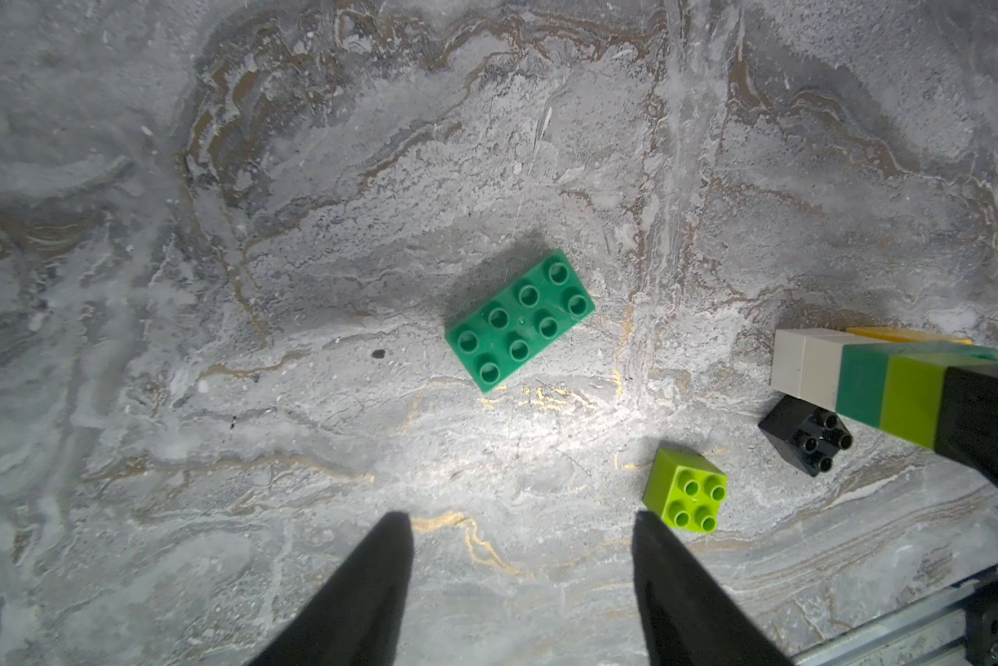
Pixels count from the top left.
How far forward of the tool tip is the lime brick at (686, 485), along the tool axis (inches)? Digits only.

3

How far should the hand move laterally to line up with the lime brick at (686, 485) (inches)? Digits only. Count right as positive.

+3

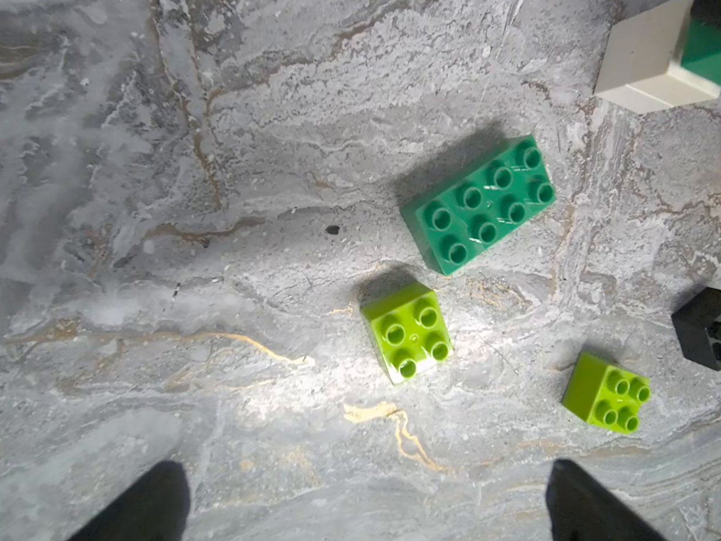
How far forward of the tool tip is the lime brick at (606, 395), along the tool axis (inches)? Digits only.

4

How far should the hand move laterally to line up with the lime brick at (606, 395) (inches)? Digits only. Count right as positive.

+5

